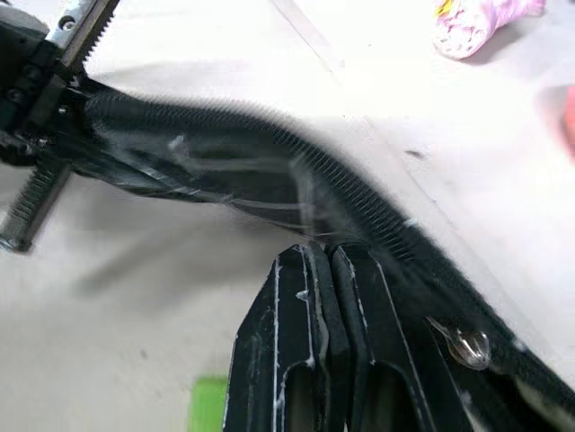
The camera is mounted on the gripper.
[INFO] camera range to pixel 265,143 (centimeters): 9.3
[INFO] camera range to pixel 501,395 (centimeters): 7.3
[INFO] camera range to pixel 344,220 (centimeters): 9.2
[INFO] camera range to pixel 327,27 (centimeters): 35.1
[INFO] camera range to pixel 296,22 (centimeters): 34.9
